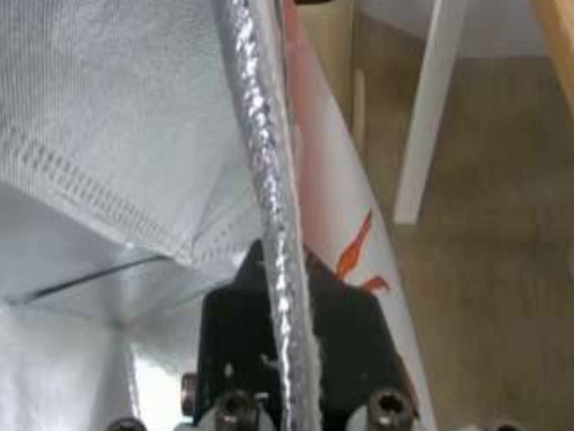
Pixel x=341, y=334: more than 0.05 meters from the lens or not? Write 1 for yes and 0 for no.
1

Between pixel x=470, y=351 and pixel x=558, y=155, which is nearer the lens? Reply in plain English.
Of pixel x=558, y=155 and pixel x=470, y=351, the camera is closer to pixel x=470, y=351.

Estimate how far from the lens pixel x=386, y=8 is. Round it. Reply in plain English.
In camera coordinates, pixel x=386, y=8 has a depth of 1.5 meters.

What is the Euclidean distance between pixel x=341, y=334 and pixel x=379, y=50? Round it. Reply in plain English.
Pixel x=379, y=50 lies at a distance from pixel x=341, y=334 of about 1.4 meters.

What's the depth of pixel x=460, y=385 in this frame? Round it. Reply in plain English.
The camera depth at pixel x=460, y=385 is 1.0 meters.

Does the gap between the lens and pixel x=379, y=50 exceed 2.4 meters? Write 1 for yes and 0 for no.
0

Give the 3D distance separating pixel x=558, y=155 and pixel x=470, y=351. Round it. Reply in plain English.
As the crow flies, pixel x=558, y=155 to pixel x=470, y=351 is 0.5 meters.

